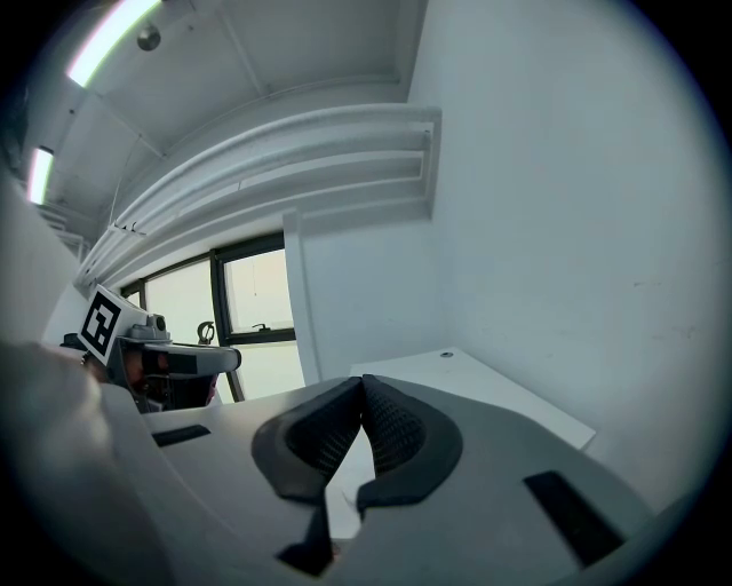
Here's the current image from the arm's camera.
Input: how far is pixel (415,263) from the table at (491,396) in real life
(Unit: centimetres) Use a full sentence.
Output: The vector from the table at (491,396) to pixel (415,263) has a length of 85.1 centimetres.
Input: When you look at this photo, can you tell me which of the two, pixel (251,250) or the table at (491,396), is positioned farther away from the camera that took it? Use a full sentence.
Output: Between the table at (491,396) and pixel (251,250), the one that lies farther from the camera is pixel (251,250).
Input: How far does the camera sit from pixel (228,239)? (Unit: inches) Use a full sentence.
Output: Pixel (228,239) lies at roughly 47.9 inches from the camera.
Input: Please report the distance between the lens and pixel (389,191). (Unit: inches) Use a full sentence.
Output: The distance from the camera to pixel (389,191) is 44.2 inches.
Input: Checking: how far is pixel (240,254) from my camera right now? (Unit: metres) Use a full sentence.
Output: The distance between the lens and pixel (240,254) is 1.322 metres.
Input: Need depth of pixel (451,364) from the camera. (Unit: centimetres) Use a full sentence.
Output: The camera sees pixel (451,364) at a depth of 70.5 centimetres.
